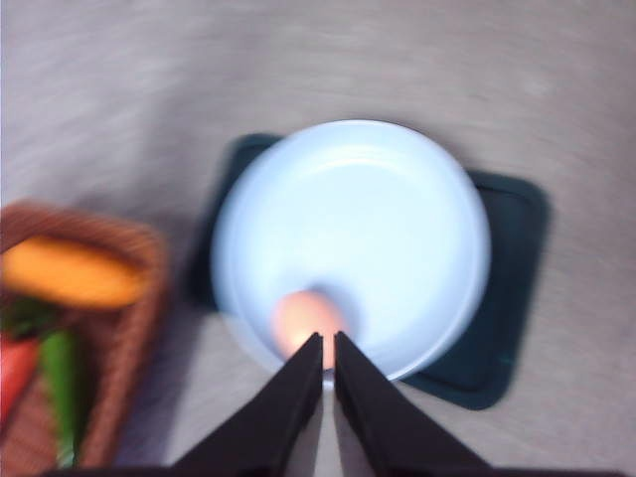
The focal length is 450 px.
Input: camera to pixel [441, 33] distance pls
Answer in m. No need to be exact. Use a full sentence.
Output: Relative to the camera, pixel [441, 33] sits at a depth of 0.39 m.
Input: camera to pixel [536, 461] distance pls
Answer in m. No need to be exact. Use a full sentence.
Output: Relative to the camera, pixel [536, 461] sits at a depth of 0.29 m.
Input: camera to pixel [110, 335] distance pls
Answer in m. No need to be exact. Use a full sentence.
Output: Relative to the camera, pixel [110, 335] sits at a depth of 0.39 m.
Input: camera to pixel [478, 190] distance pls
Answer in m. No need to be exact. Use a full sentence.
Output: Relative to the camera, pixel [478, 190] sits at a depth of 0.34 m.
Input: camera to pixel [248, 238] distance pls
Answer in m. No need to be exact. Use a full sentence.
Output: Relative to the camera, pixel [248, 238] sits at a depth of 0.37 m.
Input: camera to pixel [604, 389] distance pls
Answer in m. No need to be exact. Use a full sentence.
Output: Relative to the camera, pixel [604, 389] sits at a depth of 0.29 m.
